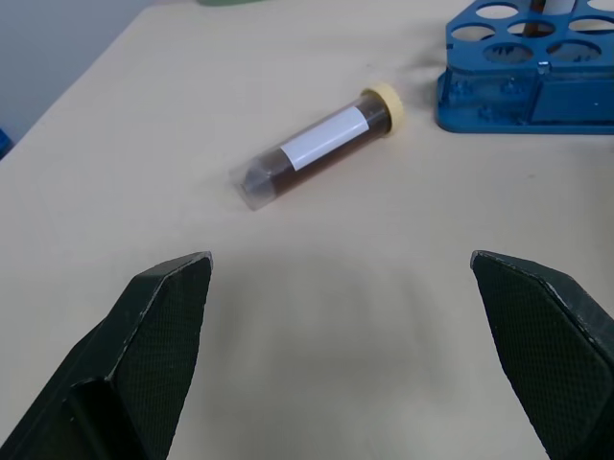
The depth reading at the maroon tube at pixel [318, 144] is 0.227 m.
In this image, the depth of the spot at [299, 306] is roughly 0.180 m.
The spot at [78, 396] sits 0.055 m from the camera.
